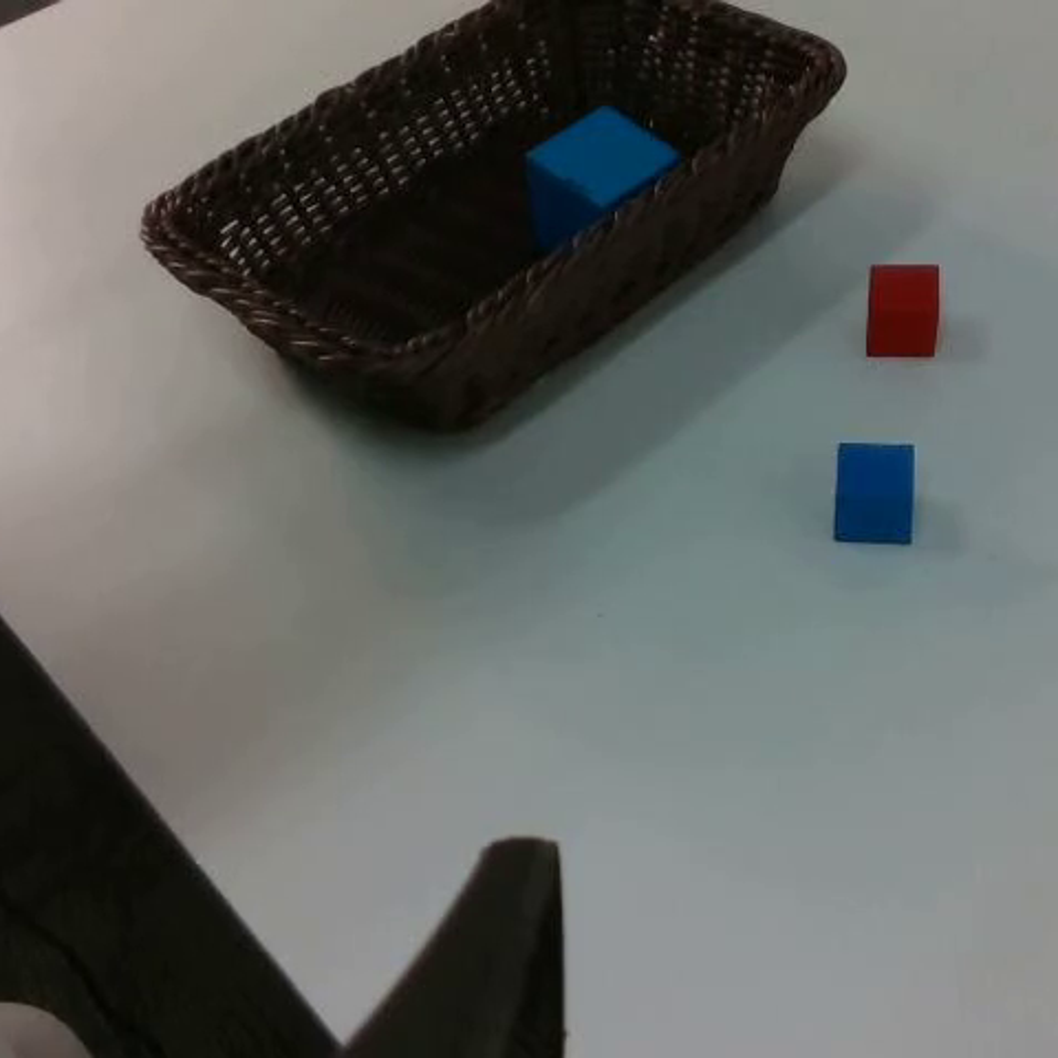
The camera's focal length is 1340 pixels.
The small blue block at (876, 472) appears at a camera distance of 19.6in.
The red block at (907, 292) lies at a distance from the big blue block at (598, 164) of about 5.7in.
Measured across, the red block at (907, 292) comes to 1.1in.
